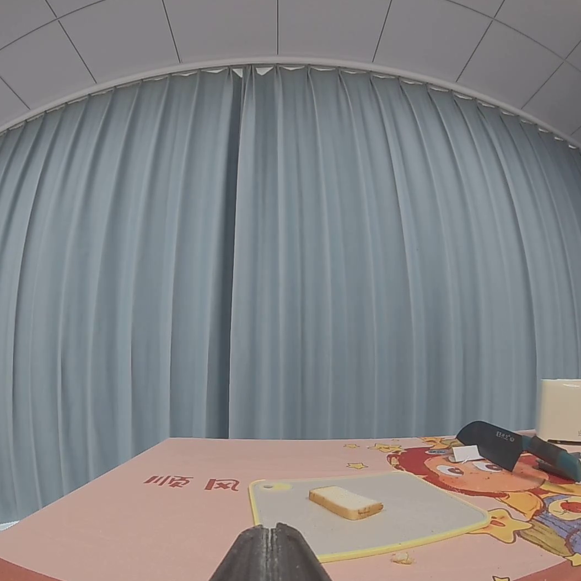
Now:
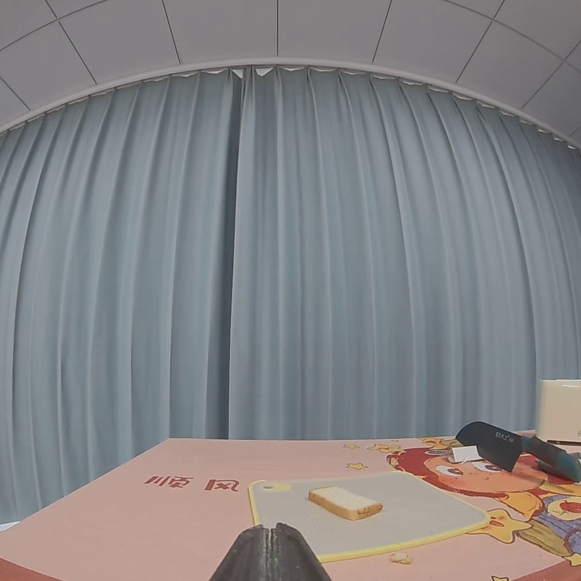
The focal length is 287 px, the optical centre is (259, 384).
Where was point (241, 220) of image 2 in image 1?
[241, 219]
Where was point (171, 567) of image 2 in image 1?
[171, 567]
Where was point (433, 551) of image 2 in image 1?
[434, 551]
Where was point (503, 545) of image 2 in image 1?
[503, 545]
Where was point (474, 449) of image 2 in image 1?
[475, 448]
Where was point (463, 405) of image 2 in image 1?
[464, 405]
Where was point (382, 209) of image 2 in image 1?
[383, 208]
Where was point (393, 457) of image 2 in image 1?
[393, 457]
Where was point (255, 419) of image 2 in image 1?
[255, 419]
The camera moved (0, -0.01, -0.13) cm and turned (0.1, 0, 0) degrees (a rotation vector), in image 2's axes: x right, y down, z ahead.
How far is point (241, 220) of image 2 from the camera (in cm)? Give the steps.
In image 1: (241, 219)
Lens distortion: too large to triangulate
Estimated depth ≈ 118.9 cm
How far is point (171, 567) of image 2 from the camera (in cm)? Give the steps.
In image 1: (171, 567)
Lens distortion: too large to triangulate
Estimated depth ≈ 20.9 cm
